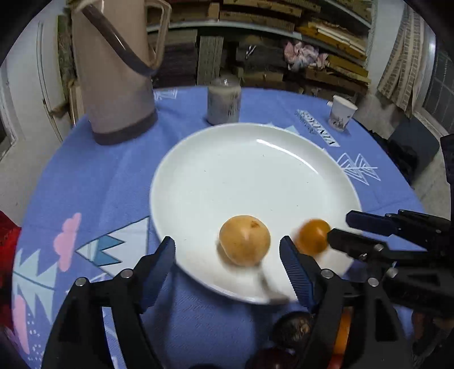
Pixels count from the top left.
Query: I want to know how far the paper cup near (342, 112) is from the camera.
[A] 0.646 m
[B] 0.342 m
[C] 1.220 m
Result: B
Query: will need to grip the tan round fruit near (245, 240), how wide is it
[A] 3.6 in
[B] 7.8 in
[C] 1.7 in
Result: C
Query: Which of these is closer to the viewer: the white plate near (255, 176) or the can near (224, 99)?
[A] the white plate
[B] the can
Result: A
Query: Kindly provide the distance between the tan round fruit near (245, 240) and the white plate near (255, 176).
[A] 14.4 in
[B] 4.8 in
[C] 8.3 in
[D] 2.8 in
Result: B
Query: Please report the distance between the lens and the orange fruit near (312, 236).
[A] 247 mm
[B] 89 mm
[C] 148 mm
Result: C
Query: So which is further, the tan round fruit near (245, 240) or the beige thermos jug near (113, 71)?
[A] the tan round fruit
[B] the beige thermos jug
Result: B
